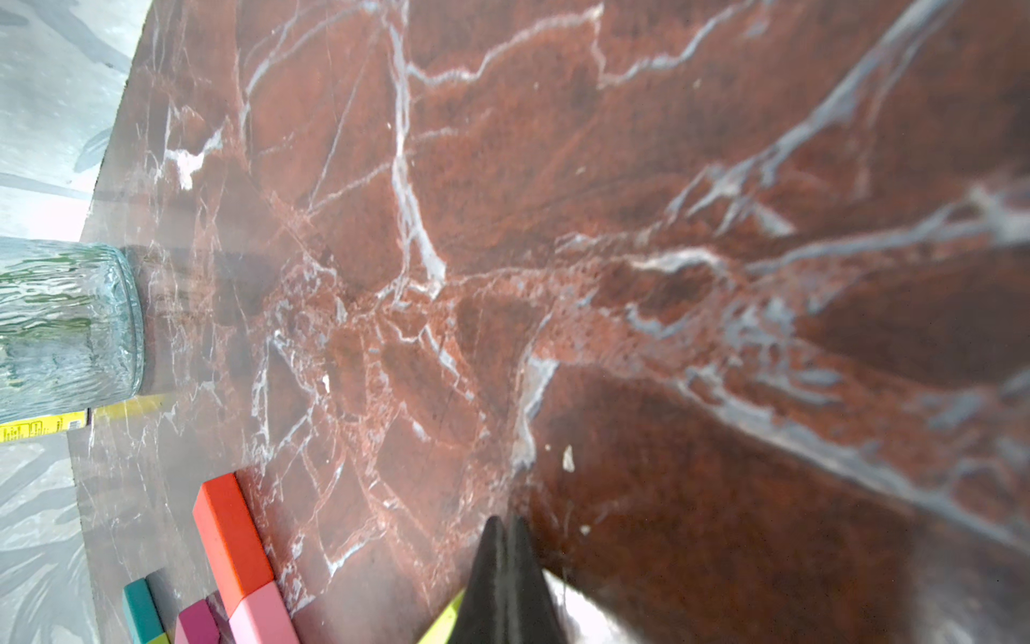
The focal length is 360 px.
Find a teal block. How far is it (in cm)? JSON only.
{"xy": [137, 602], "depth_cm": 32.8}
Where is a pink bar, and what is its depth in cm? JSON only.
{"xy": [259, 622], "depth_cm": 16.9}
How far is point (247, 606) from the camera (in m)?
0.17
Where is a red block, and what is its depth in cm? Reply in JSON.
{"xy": [241, 569], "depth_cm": 17.8}
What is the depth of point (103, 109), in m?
0.31
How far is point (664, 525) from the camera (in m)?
0.08
